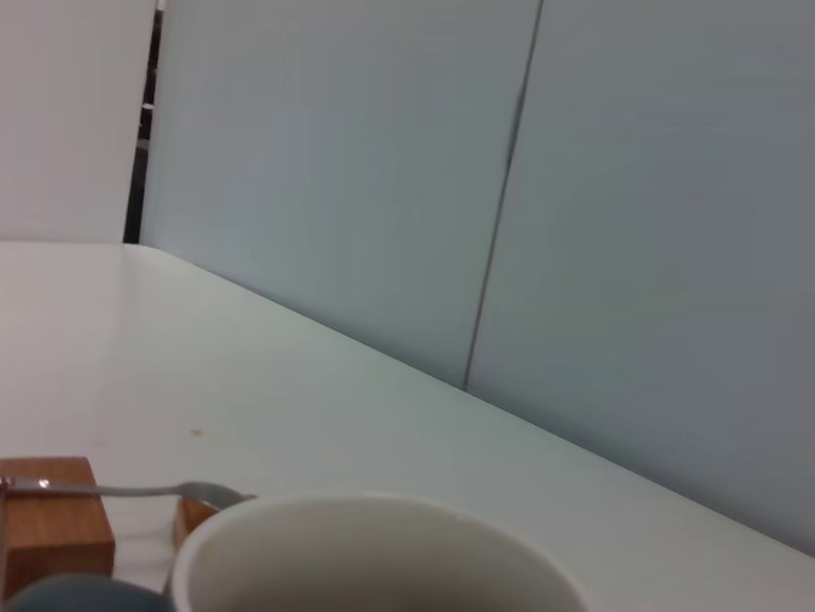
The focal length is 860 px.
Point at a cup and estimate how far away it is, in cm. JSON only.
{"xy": [371, 555], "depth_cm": 18.7}
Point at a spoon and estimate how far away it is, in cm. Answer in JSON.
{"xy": [135, 491], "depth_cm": 35.7}
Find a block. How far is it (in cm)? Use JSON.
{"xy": [56, 528], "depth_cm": 26.1}
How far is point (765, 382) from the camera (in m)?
0.463
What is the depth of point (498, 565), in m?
0.184
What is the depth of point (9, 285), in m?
0.604
